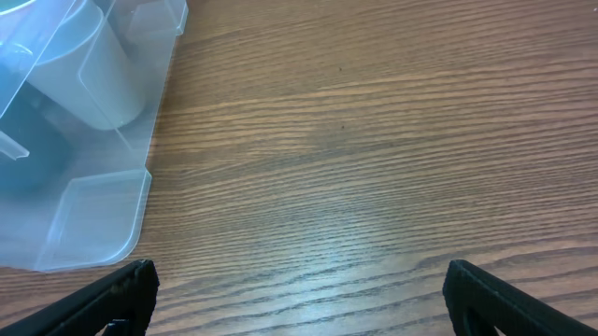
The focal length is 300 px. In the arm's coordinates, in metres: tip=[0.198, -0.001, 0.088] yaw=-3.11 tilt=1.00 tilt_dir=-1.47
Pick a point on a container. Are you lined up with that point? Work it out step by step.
Container: at (86, 48)
Spot straight below the gripper: (315, 317)
Offset right in the image: about -0.141 m
Offset up in the image: about 0.151 m
Image right, in the arm's axes = (cos(yaw), sin(yaw)) = (cos(-3.11), sin(-3.11)) = (-1.000, -0.032)
Image up, in the arm's axes = (-sin(yaw), cos(yaw)) = (0.032, -1.000)
Move = offset right * image right + offset up * image up = -0.141 * (-1.000, -0.032) + 0.151 * (0.032, -1.000) = (0.146, -0.146) m
New position = tip + move = (0.198, -0.001) + (0.146, -0.146) = (0.344, -0.147) m
Length of the move = sqrt(0.146^2 + (-0.146)^2) = 0.206 m
Lined up (within 0.02 m)? 0.206 >= 0.02, so no
